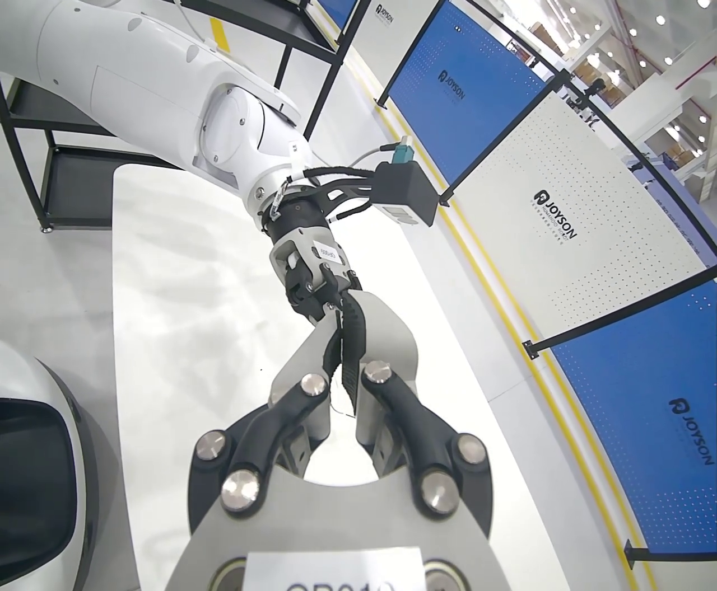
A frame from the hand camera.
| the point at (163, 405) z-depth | 0.30 m. |
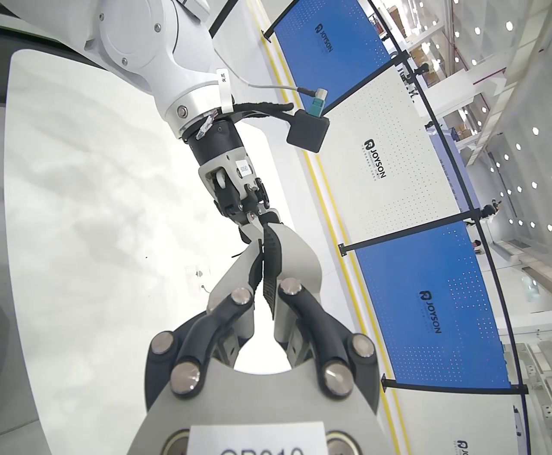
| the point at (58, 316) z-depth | 0.25 m. |
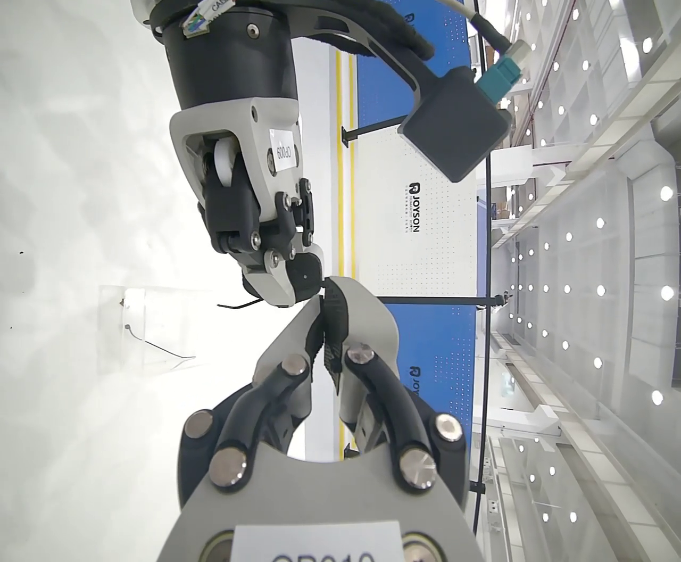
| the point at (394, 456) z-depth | 0.06 m. |
